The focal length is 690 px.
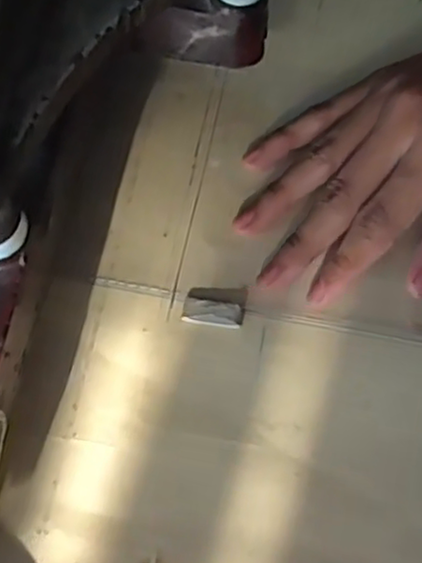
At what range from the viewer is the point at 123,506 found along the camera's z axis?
10.88 inches

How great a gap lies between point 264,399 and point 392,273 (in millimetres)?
80

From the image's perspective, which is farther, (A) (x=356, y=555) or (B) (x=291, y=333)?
(B) (x=291, y=333)

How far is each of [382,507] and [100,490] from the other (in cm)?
11.4

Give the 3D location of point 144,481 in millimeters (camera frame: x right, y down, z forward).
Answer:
(-27, 82, 279)

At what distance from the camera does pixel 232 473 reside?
0.920 feet

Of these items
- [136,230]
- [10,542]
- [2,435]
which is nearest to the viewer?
[2,435]

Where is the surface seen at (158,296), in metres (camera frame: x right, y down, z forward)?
(-0.023, 0.007, 0.305)

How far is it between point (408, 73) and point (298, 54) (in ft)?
0.21

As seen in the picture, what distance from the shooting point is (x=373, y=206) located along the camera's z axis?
0.929 feet

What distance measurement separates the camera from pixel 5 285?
246 mm

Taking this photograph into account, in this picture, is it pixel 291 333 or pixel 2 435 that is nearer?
pixel 2 435

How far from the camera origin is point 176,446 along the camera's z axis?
0.930ft

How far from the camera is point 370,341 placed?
0.971 ft

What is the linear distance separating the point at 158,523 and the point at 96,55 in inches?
7.00

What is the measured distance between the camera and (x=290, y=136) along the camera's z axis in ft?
1.04

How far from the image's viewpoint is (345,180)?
11.43 inches

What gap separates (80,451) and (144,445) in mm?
27

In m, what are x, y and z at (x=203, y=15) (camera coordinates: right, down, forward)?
(-0.003, -0.107, 0.284)

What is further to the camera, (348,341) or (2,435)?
(348,341)

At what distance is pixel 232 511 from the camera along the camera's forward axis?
276 mm

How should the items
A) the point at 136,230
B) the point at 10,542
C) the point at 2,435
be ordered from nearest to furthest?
the point at 2,435, the point at 10,542, the point at 136,230

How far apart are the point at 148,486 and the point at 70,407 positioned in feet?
0.15
